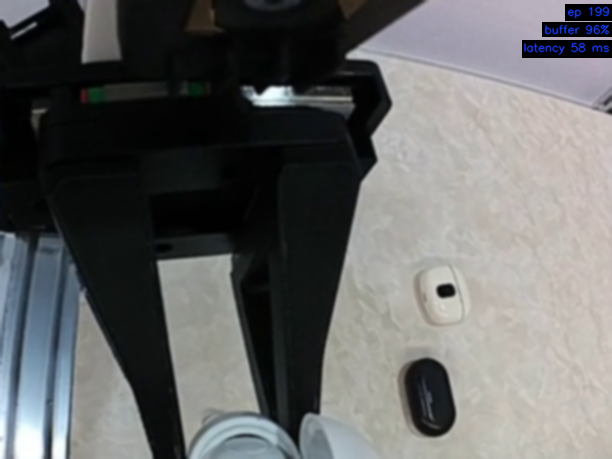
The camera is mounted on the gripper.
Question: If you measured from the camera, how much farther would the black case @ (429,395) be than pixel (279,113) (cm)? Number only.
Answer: 29.1

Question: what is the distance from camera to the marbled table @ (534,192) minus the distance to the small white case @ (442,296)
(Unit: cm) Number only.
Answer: 10.6

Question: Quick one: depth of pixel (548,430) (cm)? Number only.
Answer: 44.7

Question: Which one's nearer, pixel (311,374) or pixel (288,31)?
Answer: pixel (288,31)

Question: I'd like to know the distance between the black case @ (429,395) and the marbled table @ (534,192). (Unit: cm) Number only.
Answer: 29.2

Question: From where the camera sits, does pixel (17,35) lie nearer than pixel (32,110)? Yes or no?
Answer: No.

